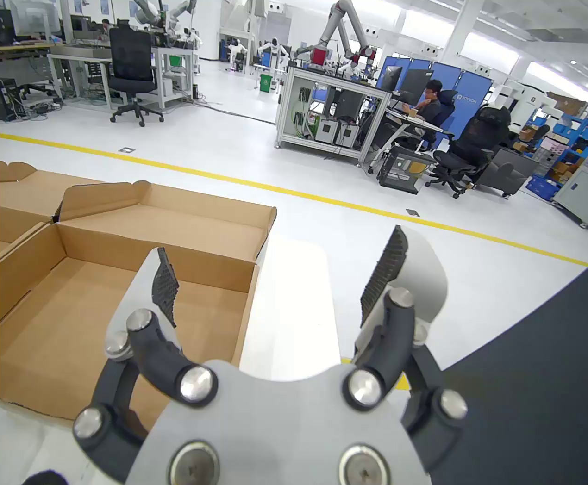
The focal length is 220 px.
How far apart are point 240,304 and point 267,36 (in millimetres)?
7200

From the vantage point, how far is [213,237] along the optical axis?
0.395 metres

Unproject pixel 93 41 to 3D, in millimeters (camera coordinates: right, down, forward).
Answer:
(-2750, -2760, 2569)

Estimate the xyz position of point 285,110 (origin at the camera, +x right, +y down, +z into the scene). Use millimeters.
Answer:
(-123, -1622, 2658)

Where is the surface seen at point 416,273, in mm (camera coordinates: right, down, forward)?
(48, 12, 89)

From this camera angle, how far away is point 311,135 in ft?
9.704

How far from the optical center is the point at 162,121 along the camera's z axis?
2.761 meters

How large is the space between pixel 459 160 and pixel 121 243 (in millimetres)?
3640

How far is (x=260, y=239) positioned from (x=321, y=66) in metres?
3.055

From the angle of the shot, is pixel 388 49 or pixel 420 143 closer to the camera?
pixel 420 143

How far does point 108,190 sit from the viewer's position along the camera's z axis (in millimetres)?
401

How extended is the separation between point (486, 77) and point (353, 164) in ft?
18.530

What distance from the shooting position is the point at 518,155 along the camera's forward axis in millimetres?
3085

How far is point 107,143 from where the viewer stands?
2.070m

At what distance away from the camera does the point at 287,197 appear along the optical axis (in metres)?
2.013

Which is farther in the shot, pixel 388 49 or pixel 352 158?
pixel 388 49

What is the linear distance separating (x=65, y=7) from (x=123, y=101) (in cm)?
150.3

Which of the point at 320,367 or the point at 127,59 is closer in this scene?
the point at 320,367

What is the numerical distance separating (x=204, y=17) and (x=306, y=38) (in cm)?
234.6

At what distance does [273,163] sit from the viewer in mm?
2533

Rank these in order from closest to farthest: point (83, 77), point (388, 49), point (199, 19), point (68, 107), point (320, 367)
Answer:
point (320, 367), point (68, 107), point (83, 77), point (199, 19), point (388, 49)

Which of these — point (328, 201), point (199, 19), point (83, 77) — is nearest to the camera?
point (328, 201)

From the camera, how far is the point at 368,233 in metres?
1.866
